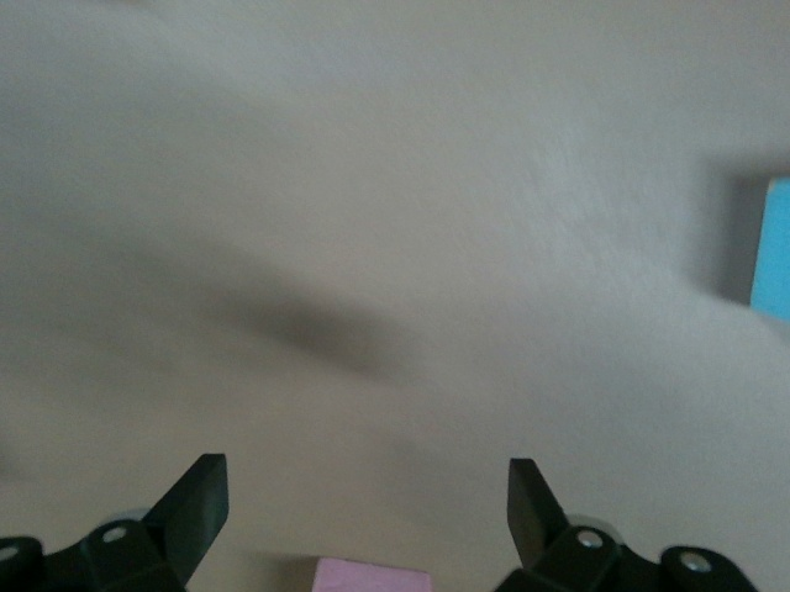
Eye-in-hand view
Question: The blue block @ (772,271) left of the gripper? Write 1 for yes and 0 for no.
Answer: 0

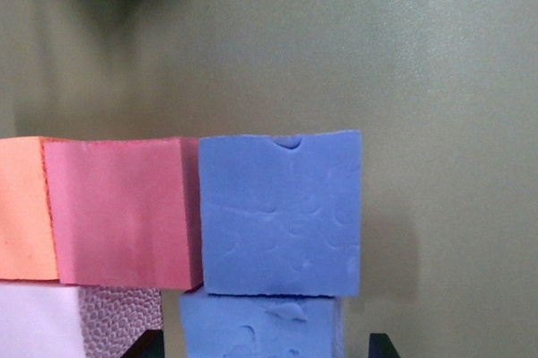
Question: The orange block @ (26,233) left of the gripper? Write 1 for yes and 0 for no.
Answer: 1

